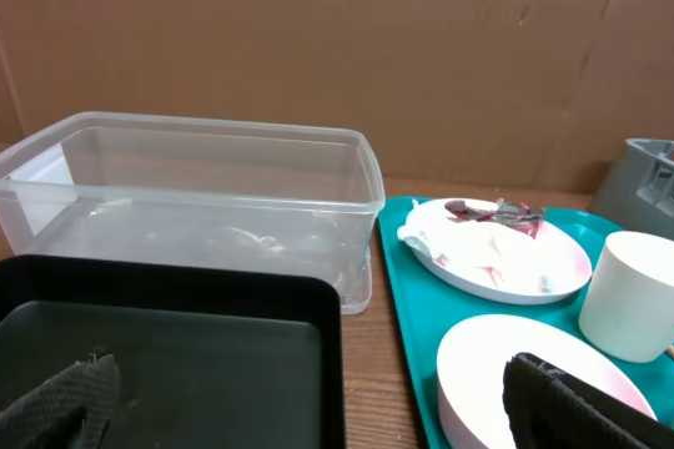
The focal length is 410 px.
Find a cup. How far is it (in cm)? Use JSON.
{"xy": [649, 293], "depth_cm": 28.1}
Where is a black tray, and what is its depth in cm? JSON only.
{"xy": [219, 337], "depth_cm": 31.4}
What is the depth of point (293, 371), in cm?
29.3
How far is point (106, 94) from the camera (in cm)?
58.5
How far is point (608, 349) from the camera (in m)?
0.322
